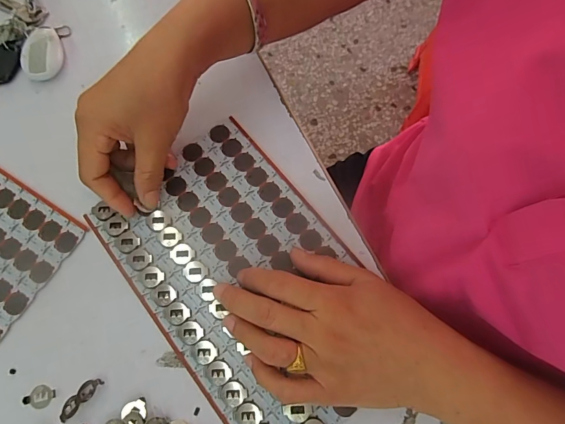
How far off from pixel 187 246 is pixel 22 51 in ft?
0.816

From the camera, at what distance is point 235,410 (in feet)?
0.868

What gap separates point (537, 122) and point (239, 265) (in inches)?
8.20

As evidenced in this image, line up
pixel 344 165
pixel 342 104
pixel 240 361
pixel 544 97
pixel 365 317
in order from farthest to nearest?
pixel 342 104 → pixel 344 165 → pixel 240 361 → pixel 365 317 → pixel 544 97

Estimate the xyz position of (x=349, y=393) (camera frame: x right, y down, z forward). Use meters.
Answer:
(0.045, 0.122, 0.255)

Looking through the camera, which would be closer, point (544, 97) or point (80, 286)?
point (544, 97)

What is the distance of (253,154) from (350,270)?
132 millimetres

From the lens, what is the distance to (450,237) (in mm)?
255

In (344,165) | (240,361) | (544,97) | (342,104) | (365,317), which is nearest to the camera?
(544,97)

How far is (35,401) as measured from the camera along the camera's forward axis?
0.259m

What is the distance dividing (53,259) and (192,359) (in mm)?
142

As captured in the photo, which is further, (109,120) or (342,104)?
(342,104)

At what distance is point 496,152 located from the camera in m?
0.215

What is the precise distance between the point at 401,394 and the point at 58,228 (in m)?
0.293

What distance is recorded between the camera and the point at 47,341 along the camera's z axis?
0.275 meters

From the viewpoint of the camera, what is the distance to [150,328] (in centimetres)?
28.6

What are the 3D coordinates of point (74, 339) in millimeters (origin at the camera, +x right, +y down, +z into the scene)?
(-161, 99, 277)

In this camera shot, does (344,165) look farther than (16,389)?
Yes

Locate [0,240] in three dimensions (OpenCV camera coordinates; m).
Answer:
(-0.236, 0.024, 0.299)

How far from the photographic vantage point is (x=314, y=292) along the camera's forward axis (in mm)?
261

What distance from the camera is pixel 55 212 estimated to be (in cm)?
31.0

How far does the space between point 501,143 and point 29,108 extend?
1.260 ft

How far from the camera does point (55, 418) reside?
0.839 ft
